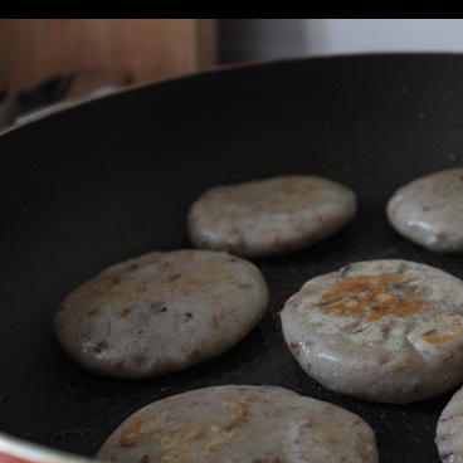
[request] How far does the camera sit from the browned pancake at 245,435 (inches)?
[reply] 12.8 inches
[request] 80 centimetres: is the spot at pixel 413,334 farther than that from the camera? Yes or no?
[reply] No
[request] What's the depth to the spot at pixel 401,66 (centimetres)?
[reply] 45.7 centimetres
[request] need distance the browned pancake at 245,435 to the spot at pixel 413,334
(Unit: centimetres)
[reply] 6.0 centimetres
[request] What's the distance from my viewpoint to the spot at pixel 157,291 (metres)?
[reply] 0.381 metres
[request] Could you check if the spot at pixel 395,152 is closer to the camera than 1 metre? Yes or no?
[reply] Yes
